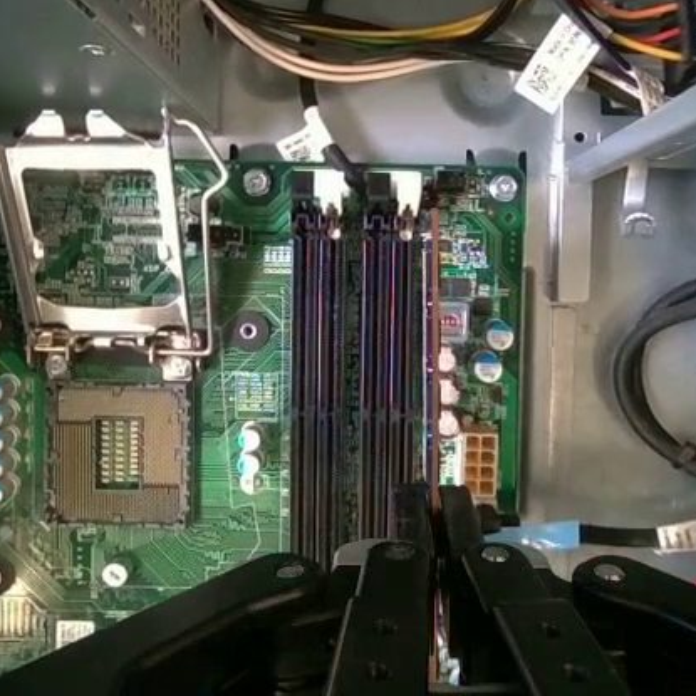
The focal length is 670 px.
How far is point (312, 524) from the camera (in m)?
0.192
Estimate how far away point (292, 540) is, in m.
0.192
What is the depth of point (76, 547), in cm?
19.6
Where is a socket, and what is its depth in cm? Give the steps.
Pixel: (119, 470)
Edge pixels: (51, 453), (190, 453)
Apparent span = 190 − 51 = 139 px
Physical span ≈ 4.1 cm
Distance = focal length × physical span ÷ apparent span = 670 × 4.1 ÷ 139 = 19.8 cm
